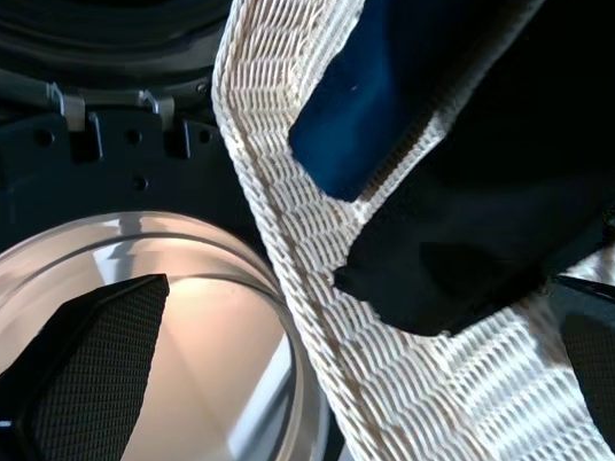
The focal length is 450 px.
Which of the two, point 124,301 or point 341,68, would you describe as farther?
point 341,68

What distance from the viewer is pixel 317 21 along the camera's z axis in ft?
1.076

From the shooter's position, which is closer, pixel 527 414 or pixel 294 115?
pixel 527 414

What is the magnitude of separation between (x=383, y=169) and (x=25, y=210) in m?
0.211

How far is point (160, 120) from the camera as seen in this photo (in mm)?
313

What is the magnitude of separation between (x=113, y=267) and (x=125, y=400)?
0.210 meters

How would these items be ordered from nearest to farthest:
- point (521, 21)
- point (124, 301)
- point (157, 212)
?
point (124, 301), point (521, 21), point (157, 212)

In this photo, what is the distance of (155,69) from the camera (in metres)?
0.329

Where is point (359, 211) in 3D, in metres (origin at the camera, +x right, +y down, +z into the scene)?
(0.033, -0.012, 0.287)

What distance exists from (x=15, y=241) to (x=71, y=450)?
231 millimetres

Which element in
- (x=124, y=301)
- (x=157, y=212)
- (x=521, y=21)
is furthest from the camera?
(x=157, y=212)

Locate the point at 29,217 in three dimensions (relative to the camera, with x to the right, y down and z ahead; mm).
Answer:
(-163, -8, 262)

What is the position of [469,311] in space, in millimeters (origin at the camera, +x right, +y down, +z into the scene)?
(71, 36, 197)

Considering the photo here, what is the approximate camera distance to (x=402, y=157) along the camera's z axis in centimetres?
26.0

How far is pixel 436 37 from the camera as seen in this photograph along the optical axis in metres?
0.211

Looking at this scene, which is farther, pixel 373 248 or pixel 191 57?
pixel 191 57

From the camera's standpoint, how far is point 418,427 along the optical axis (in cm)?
21.4

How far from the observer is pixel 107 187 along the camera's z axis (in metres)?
0.288

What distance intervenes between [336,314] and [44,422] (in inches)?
7.42

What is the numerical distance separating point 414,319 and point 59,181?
22.2cm

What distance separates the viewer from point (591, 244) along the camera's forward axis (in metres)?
0.172

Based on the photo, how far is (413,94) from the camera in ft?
0.748
